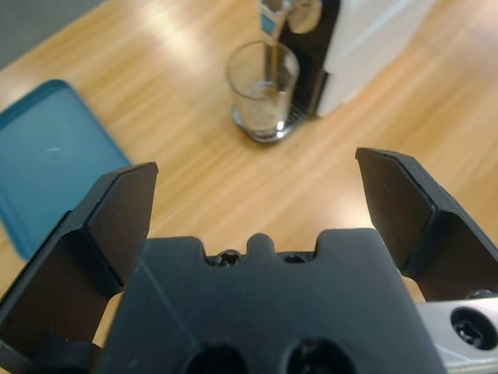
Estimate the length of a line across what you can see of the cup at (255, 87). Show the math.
Physical size ≈ 6.9 cm
Edges: (227, 80), (291, 96)
Size in the image = √((291 - 227)² + (96 - 80)²) = 66 px
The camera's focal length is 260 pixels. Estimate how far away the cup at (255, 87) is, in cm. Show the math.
Distance from the camera = focal length × physical size / size in the image = 260 × 6.9 / 66 = 27.2 cm
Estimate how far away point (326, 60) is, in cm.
24.3
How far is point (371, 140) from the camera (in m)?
0.350
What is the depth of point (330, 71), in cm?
25.6
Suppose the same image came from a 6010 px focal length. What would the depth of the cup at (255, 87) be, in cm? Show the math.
Distance from the camera = focal length × physical size / size in the image = 6010 × 6.9 / 66 = 628.3 cm
